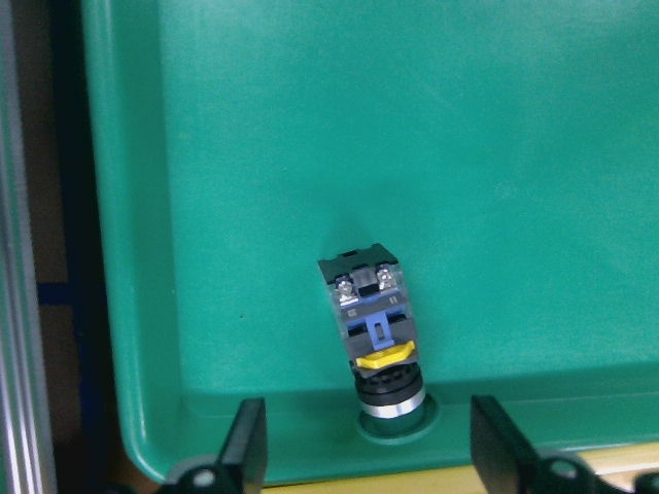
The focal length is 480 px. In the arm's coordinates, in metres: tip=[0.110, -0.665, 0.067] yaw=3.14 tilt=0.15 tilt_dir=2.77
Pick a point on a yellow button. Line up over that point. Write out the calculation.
Yellow button: at (394, 354)
Spot straight below the gripper: (337, 346)
Error right in the image ≈ 0.019 m
Error up in the image ≈ 0.009 m
Image right, in the arm's axes = (cos(yaw), sin(yaw)) = (cos(3.14), sin(3.14)) = (-1.000, 0.002)
Image up, in the arm's axes = (-sin(yaw), cos(yaw)) = (-0.002, -1.000)
Move = error right × image right + error up × image up = 0.019 × (-1.000, 0.002) + 0.009 × (-0.002, -1.000) = (-0.019, -0.009) m
New position = tip + move = (0.110, -0.665) + (-0.019, -0.009) = (0.091, -0.674) m
Distance to move = √((-0.019)² + (-0.009)²) = 0.021 m
Lined up to begin with (within 0.02 m)? 0.021 ≥ 0.02, so no
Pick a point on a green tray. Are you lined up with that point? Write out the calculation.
Green tray: at (275, 136)
Spot straight below the gripper: (337, 346)
Error right in the image ≈ -0.025 m
Error up in the image ≈ 0.097 m
Image right, in the arm's axes = (cos(yaw), sin(yaw)) = (cos(3.14), sin(3.14)) = (-1.000, 0.002)
Image up, in the arm's axes = (-sin(yaw), cos(yaw)) = (-0.002, -1.000)
Move = error right × image right + error up × image up = -0.025 × (-1.000, 0.002) + 0.097 × (-0.002, -1.000) = (0.025, -0.097) m
New position = tip + move = (0.110, -0.665) + (0.025, -0.097) = (0.135, -0.762) m
Distance to move = √(0.025² + (-0.097)²) = 0.100 m
Lined up (within 0.02 m)? 0.100 ≥ 0.02, so no
